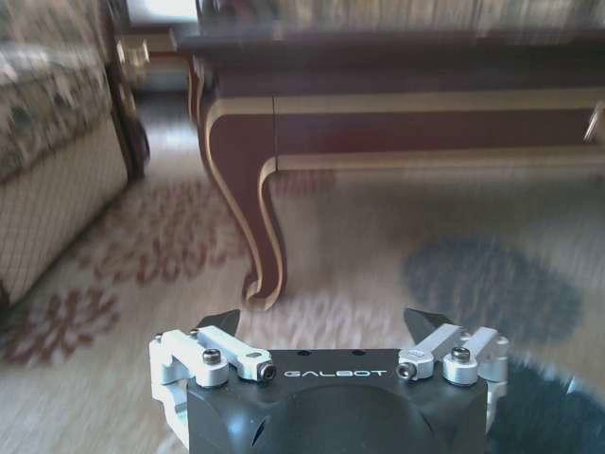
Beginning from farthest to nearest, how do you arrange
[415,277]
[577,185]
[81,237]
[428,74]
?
[577,185] → [81,237] → [415,277] → [428,74]

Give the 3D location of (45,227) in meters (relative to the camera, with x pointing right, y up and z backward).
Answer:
(-0.569, 0.012, -0.815)

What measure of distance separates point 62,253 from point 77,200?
0.14 metres

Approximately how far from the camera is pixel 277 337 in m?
0.69

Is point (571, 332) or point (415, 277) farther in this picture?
point (415, 277)

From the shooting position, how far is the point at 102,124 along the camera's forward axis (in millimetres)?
1060

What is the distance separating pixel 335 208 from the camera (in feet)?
3.61

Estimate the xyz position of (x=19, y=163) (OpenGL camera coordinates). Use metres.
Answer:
(-0.549, 0.134, -0.713)

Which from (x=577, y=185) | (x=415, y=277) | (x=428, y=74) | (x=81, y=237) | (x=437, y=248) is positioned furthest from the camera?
(x=577, y=185)

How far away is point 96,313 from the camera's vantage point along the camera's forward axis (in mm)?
750

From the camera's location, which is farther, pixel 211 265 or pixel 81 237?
pixel 81 237

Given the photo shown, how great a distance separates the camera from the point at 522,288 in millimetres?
794

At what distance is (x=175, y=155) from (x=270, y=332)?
1.06 metres

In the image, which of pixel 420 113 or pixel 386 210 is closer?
pixel 420 113

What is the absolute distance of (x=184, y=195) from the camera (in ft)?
3.93

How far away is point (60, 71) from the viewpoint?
801 millimetres

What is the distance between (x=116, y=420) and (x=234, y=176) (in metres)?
0.41

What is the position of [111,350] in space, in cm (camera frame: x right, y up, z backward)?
(-34.8, -21.2, -66.8)

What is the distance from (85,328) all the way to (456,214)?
37.60 inches

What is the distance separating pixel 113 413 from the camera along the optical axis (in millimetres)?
561

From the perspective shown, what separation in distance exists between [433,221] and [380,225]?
0.15 metres

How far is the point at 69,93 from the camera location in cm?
82.9

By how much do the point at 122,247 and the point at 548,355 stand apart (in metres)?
0.96
